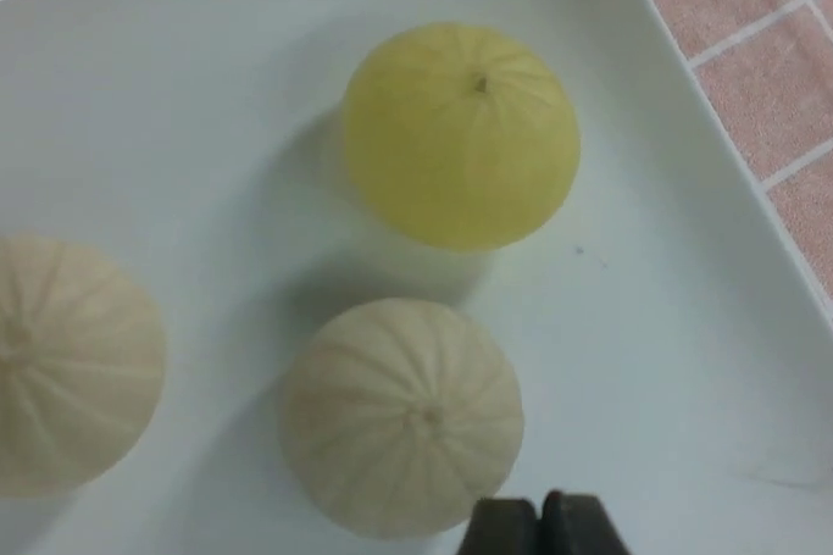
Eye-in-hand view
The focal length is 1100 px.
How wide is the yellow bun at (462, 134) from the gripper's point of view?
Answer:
2.1 inches.
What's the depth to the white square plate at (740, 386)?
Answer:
11.0 inches.
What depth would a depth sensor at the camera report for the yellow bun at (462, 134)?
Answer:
9.2 inches.
